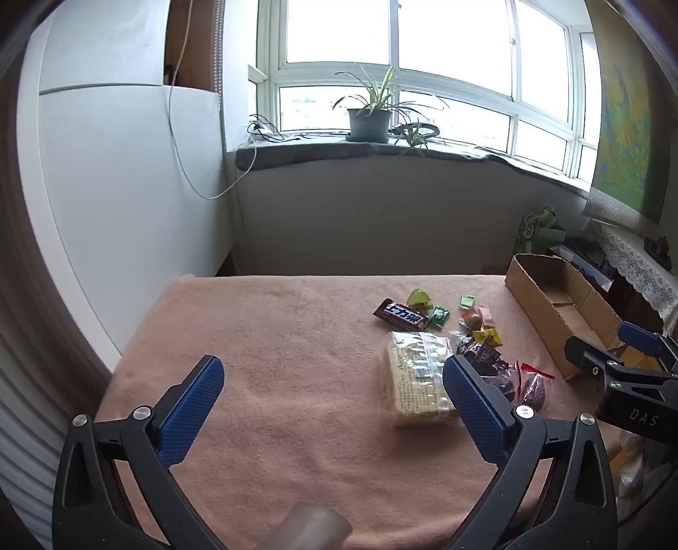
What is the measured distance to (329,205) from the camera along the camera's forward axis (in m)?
0.804

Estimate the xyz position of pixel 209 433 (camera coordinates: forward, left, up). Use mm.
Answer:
(213, 129, -156)

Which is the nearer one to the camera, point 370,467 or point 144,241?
point 370,467

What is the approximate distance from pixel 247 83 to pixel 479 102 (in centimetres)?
138.0

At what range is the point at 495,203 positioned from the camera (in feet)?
2.647

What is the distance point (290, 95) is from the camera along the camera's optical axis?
1219 millimetres

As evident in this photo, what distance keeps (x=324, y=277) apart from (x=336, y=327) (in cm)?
12.4

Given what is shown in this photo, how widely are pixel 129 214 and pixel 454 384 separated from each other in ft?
1.545

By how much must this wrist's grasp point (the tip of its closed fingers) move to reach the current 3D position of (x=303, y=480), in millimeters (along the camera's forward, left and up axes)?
(52, 27, -144)

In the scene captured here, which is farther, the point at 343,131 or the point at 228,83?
the point at 343,131

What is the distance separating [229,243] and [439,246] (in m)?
0.746

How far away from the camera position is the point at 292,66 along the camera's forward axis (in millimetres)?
1064

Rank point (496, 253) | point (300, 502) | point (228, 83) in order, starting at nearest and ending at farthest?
point (300, 502)
point (228, 83)
point (496, 253)

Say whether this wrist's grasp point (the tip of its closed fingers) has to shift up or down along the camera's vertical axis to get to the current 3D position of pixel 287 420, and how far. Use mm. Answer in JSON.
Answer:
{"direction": "down", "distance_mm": 107}

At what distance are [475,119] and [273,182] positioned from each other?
4.698 feet

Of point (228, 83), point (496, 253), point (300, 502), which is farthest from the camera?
point (496, 253)

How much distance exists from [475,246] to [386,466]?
0.933 m

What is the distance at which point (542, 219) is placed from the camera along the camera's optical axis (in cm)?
74.8

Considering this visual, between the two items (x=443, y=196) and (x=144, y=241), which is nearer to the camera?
(x=144, y=241)

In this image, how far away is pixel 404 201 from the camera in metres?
0.804

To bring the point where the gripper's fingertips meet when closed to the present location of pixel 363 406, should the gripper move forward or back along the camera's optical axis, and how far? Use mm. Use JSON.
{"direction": "forward", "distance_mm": 122}

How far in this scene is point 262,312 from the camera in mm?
378

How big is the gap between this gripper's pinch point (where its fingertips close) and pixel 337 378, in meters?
0.172

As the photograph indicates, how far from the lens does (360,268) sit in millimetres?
950

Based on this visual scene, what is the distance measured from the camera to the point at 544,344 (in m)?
0.301

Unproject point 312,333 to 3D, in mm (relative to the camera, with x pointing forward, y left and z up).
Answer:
(344, 29, -70)

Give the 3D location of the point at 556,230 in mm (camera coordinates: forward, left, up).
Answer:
(745, -887, 204)
